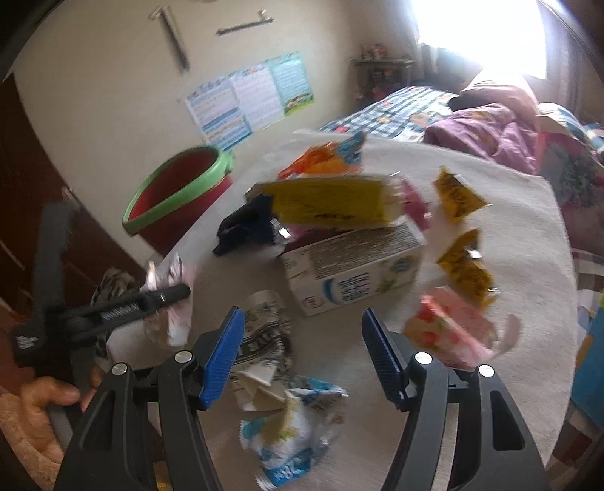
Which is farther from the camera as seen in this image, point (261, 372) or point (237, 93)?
point (237, 93)

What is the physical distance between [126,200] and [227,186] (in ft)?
4.53

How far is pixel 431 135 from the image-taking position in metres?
0.67

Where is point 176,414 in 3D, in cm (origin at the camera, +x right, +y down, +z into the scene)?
(-3.6, 4.5, 4.7)

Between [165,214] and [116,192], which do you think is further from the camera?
[116,192]

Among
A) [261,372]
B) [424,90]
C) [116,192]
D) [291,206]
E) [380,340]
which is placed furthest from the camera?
[424,90]

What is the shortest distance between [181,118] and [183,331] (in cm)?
162.0

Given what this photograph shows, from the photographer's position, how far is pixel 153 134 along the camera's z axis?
114.1cm

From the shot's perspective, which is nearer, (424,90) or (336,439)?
(336,439)

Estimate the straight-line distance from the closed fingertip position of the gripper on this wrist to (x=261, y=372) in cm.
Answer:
5.8

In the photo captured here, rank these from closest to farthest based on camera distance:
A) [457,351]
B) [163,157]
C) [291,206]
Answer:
[457,351]
[291,206]
[163,157]

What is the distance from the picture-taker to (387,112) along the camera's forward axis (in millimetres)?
1210

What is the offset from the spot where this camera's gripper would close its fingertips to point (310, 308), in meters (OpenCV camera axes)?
(0.005, 0.008, 0.059)

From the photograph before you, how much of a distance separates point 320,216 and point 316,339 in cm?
10.2

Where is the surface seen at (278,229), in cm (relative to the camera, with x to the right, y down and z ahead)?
(-2.2, -2.4, 20.6)

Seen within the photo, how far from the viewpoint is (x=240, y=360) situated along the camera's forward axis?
0.528ft

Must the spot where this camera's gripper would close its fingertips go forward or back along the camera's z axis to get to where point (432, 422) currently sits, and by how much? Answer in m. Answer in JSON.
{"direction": "back", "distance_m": 0.086}

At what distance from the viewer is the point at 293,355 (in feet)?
0.59

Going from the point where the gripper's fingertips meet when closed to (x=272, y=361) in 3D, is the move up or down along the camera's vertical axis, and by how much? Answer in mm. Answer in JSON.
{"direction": "down", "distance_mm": 39}

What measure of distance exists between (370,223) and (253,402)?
17.0cm

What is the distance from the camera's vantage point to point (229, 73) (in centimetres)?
125.7

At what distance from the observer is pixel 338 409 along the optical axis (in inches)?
5.06

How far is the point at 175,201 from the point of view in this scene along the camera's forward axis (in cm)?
29.3

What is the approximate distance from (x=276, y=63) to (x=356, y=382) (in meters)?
2.16

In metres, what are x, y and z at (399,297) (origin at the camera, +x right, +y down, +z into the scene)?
(0.084, 0.037, 0.188)

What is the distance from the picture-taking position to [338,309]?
0.20m

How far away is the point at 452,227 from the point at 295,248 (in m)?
0.17
